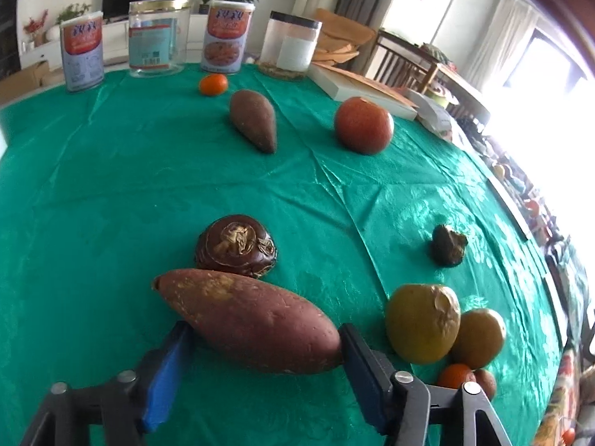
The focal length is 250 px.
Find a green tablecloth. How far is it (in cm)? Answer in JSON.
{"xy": [103, 202], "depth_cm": 14.9}
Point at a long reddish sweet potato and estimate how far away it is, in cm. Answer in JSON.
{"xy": [251, 321], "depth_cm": 9.2}
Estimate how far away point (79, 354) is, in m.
0.100
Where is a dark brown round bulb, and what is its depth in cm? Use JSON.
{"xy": [236, 245], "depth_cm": 11.8}
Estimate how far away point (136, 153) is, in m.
0.179
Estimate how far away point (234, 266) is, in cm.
11.7
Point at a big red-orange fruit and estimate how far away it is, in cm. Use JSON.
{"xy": [363, 124], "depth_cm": 21.4}
